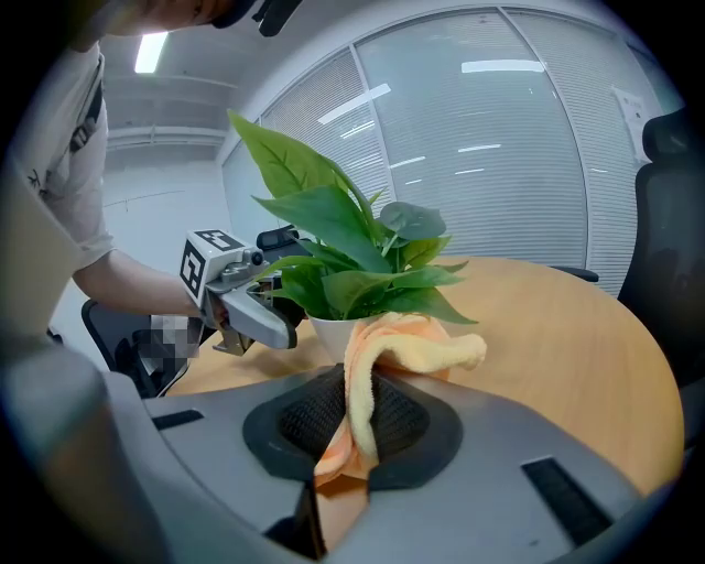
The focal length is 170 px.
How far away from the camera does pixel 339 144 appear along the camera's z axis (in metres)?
0.93

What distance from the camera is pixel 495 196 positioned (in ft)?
2.10

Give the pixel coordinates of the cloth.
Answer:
[413,347]

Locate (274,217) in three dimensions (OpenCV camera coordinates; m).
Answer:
(-0.769, -0.615, 1.448)

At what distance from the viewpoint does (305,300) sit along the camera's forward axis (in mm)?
163

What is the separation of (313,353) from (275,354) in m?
0.08

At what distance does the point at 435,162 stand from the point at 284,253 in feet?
3.93

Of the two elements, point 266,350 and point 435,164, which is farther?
point 435,164

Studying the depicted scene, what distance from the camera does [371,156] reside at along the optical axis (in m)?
0.87

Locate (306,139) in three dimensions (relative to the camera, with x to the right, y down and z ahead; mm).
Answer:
(-374, -1100, 1030)

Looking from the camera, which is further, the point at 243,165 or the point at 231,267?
the point at 243,165

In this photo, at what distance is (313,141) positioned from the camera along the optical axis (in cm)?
101.2

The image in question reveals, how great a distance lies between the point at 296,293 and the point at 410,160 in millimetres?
1000

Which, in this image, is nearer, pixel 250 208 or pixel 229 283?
pixel 229 283

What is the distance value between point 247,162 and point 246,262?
211.4 cm

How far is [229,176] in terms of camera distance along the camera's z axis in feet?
5.60

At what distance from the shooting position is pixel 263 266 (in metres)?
0.21

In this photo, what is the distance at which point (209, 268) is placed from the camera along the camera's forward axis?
143mm
